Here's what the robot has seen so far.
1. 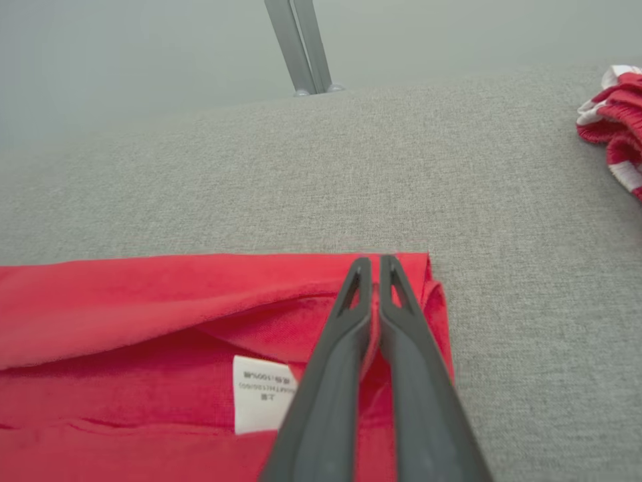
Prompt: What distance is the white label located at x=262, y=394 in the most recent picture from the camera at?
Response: About 128 millimeters.

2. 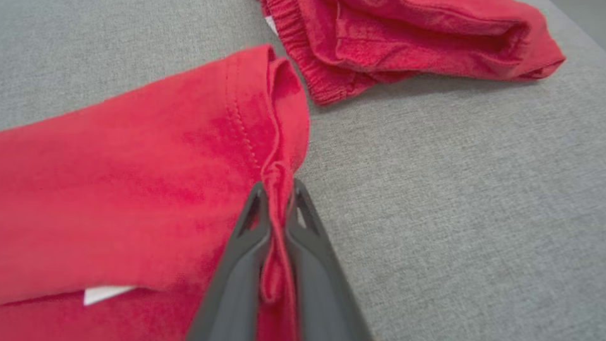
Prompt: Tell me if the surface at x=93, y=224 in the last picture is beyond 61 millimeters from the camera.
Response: Yep.

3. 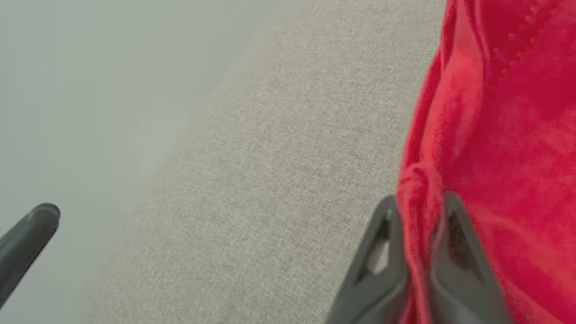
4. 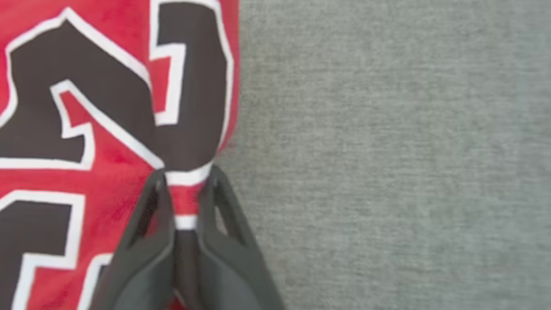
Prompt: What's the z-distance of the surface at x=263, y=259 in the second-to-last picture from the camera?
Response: About 307 millimeters.

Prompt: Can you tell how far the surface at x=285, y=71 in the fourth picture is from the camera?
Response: About 150 millimeters.

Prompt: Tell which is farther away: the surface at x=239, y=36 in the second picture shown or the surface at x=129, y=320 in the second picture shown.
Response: The surface at x=239, y=36 in the second picture shown.

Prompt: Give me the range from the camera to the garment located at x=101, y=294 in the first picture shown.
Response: About 202 millimeters.

